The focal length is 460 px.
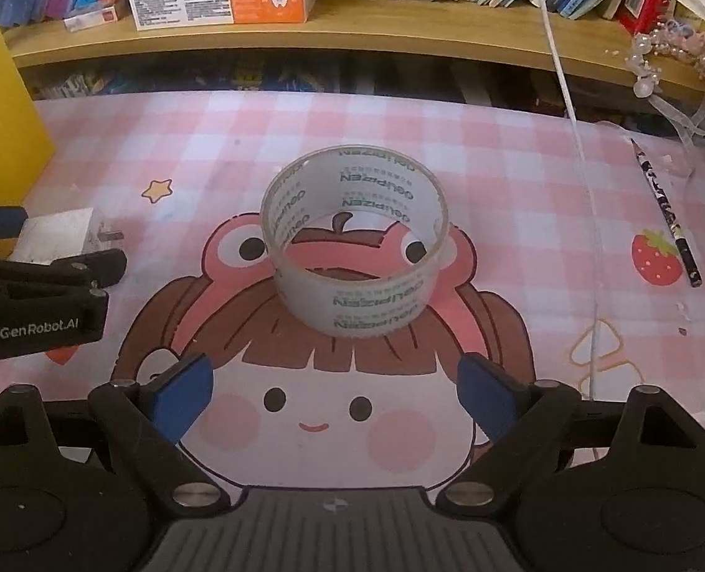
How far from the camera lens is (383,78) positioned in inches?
17.25

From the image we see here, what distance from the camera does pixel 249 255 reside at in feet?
0.777

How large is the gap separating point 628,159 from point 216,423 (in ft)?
1.002

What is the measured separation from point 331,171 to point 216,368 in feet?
0.360

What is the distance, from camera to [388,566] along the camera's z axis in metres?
0.045

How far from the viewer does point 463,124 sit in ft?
0.958

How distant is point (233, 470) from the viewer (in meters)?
0.178

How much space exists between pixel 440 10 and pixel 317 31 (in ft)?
0.332

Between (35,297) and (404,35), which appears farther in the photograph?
(404,35)

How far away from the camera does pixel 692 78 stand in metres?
0.271

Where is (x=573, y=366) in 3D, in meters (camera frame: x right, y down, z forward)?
(0.104, 0.040, 0.200)

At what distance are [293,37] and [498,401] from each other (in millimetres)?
293

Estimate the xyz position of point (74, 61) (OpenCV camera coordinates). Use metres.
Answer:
(-0.283, -0.224, 0.370)

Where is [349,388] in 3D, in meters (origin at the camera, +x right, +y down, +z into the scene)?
(-0.001, 0.045, 0.198)

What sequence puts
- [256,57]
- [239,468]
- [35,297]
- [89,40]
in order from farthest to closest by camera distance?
1. [256,57]
2. [89,40]
3. [239,468]
4. [35,297]

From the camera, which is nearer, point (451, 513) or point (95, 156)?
point (451, 513)

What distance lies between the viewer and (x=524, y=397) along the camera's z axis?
0.314ft

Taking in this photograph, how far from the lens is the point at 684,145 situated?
287 mm

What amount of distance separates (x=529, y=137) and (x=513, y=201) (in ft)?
0.212

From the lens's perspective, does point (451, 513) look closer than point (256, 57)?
Yes

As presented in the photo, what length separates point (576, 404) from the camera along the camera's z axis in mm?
83

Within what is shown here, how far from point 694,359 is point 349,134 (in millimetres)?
249

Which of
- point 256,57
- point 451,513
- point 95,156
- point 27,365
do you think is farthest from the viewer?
point 256,57
